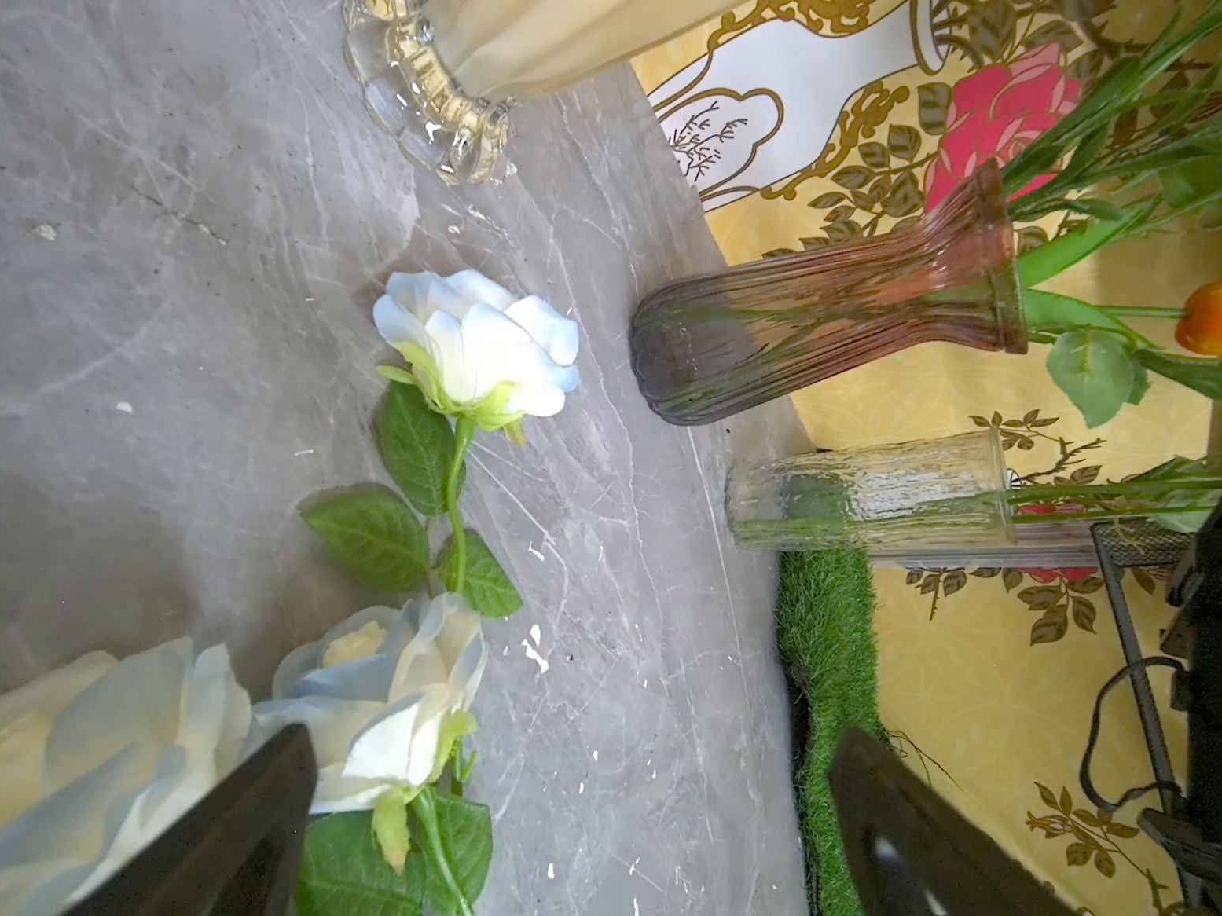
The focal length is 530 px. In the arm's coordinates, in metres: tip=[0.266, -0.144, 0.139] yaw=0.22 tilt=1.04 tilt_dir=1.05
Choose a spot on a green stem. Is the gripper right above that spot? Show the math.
Green stem: pixel (437, 852)
Spot straight below the gripper: (316, 689)
Error right in the image ≈ 0.052 m
Error up in the image ≈ -0.060 m
Image right, in the arm's axes = (cos(yaw), sin(yaw)) = (cos(0.22), sin(0.22)) = (0.976, 0.218)
Image up, in the arm's axes = (-sin(yaw), cos(yaw)) = (-0.218, 0.976)
Move = error right · image right + error up · image up = 0.052 · (0.976, 0.218) + (-0.060) · (-0.218, 0.976) = (0.064, -0.047) m
New position = tip + move = (0.266, -0.144) + (0.064, -0.047) = (0.330, -0.191) m
Distance to move = √(0.064² + (-0.047)²) = 0.079 m
Lined up (within 0.02 m)? 0.079 ≥ 0.02, so no
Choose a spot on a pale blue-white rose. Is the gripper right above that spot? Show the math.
Pale blue-white rose: pixel (484, 345)
Spot straight below the gripper: (316, 689)
Error right in the image ≈ 0.045 m
Error up in the image ≈ 0.113 m
Image right, in the arm's axes = (cos(yaw), sin(yaw)) = (cos(0.22), sin(0.22)) = (0.976, 0.218)
Image up, in the arm's axes = (-sin(yaw), cos(yaw)) = (-0.218, 0.976)
Move = error right · image right + error up · image up = 0.045 · (0.976, 0.218) + 0.113 · (-0.218, 0.976) = (0.019, 0.120) m
New position = tip + move = (0.266, -0.144) + (0.019, 0.120) = (0.285, -0.024) m
Distance to move = √(0.019² + 0.120²) = 0.121 m
Lined up (within 0.02 m)? 0.121 ≥ 0.02, so no
